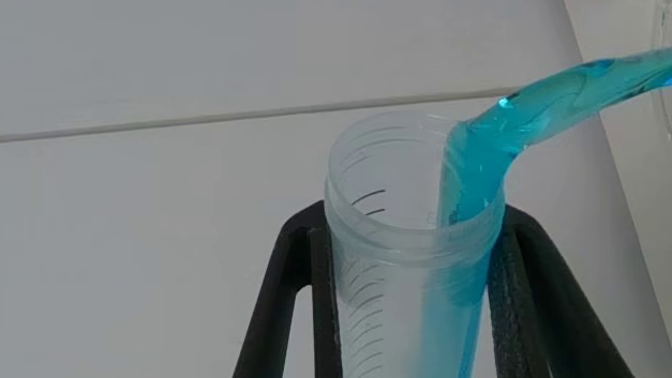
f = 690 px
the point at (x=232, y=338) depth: 37.8 cm
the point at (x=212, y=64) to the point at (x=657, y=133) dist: 27.5 cm
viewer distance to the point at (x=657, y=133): 38.2 cm
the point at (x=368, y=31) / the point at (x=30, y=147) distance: 22.8 cm
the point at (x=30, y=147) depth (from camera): 44.0 cm
